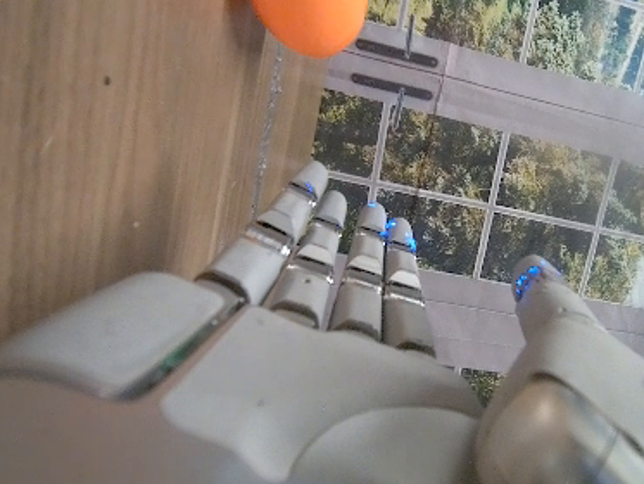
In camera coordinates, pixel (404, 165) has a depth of sixty-two centimetres.
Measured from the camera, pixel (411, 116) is sixty centimetres away.
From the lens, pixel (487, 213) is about sixty-one centimetres away.
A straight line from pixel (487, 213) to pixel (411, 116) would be twenty centimetres long.
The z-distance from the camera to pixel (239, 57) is twenty-eight centimetres.
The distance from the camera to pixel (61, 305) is seventeen centimetres.
